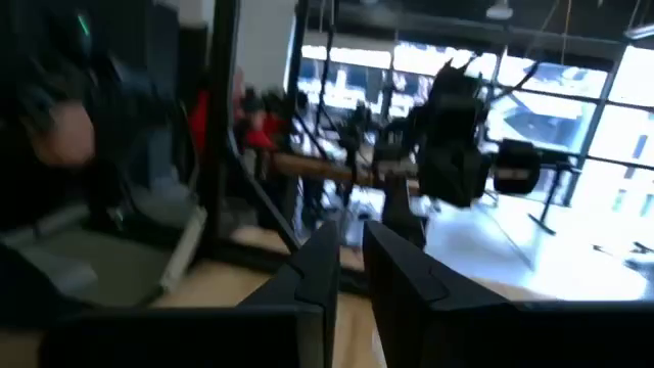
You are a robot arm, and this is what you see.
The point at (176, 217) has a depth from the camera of 0.741 meters.
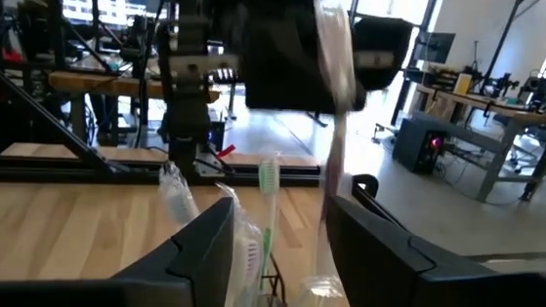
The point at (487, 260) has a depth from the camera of 2.083 meters.
